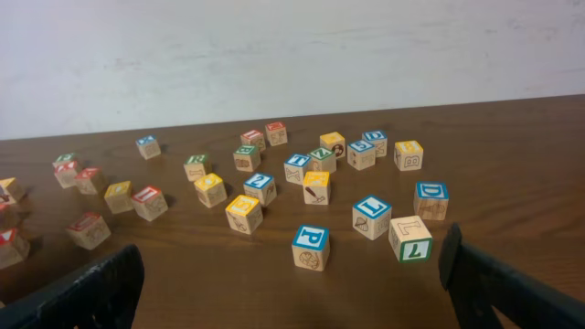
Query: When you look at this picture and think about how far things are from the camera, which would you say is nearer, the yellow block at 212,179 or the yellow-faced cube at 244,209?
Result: The yellow-faced cube is nearer.
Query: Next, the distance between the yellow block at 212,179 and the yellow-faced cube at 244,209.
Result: Estimated: 8.4 centimetres.
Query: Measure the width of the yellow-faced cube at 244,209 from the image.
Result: 4.6 centimetres wide.
